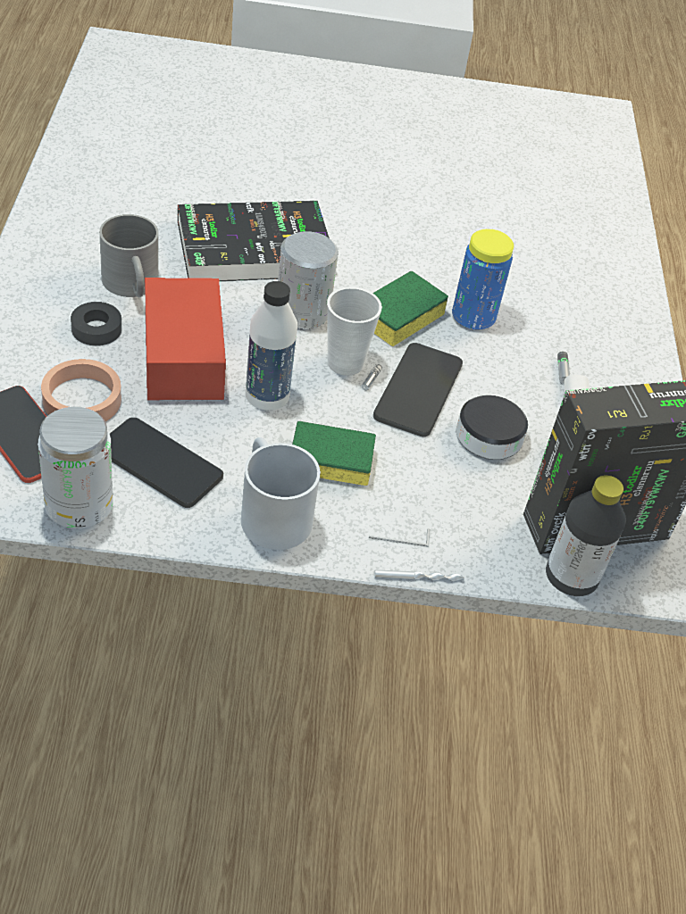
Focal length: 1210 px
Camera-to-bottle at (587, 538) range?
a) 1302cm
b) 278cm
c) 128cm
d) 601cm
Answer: c)
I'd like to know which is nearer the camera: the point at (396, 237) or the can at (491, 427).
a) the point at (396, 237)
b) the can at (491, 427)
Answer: b)
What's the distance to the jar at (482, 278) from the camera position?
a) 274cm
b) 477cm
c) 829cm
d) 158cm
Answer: d)
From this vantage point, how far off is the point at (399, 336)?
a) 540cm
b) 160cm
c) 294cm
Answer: b)
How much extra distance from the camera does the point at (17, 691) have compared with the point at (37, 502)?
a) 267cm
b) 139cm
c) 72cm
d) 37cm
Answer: c)
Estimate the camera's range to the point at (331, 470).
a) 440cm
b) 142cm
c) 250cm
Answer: b)
